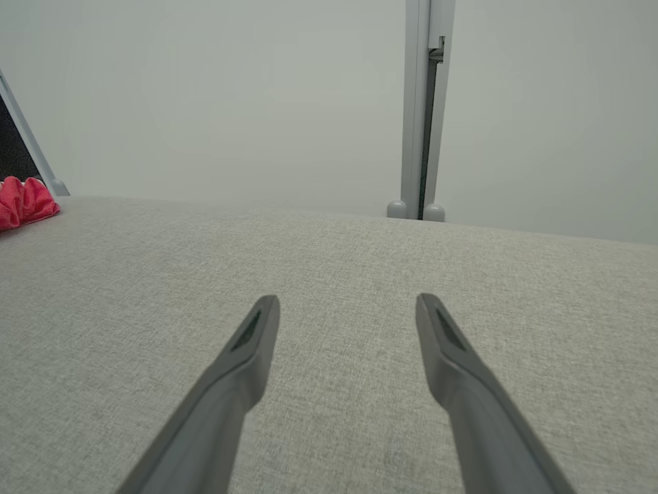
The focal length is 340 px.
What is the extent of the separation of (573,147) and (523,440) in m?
0.619

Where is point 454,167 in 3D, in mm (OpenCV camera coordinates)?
(225, -143, 613)

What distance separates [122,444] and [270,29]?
0.667 metres

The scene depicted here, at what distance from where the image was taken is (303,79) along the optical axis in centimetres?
64.1

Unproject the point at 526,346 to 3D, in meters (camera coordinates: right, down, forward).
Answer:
(0.107, 0.054, 0.176)

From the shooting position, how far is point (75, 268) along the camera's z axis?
32.7 cm

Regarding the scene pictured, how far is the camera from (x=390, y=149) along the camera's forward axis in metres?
0.644

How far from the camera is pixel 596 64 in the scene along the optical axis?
1.562ft

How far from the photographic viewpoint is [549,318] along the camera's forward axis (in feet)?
0.638

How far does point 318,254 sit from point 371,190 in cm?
42.4

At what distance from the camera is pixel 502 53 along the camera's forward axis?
516mm

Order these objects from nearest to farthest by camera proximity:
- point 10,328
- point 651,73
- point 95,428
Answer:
point 95,428
point 10,328
point 651,73

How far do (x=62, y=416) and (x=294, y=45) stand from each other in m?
0.635

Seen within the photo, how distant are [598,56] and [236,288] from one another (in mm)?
582

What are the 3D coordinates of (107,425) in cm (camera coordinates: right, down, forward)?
(-10.6, 8.5, 15.7)

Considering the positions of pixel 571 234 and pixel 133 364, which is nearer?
pixel 133 364

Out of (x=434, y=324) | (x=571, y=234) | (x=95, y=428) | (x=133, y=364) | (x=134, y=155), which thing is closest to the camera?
(x=434, y=324)

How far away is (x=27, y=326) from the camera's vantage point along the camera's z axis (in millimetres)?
242

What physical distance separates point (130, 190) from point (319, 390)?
3.097 feet

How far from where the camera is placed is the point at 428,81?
1.892 feet

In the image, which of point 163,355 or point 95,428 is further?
point 163,355

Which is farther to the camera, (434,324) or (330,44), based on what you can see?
(330,44)

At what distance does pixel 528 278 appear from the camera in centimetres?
23.5
